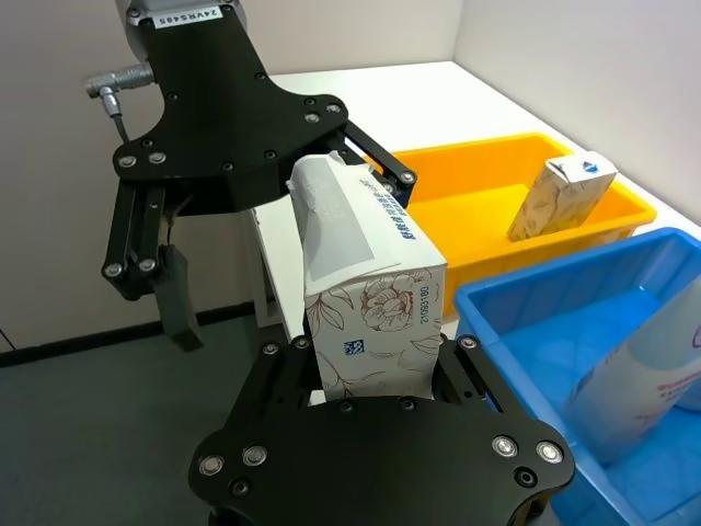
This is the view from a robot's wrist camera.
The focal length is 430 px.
### how about the carton at column 367, row 294, is it farther than 0.21 m from the camera
Nope.

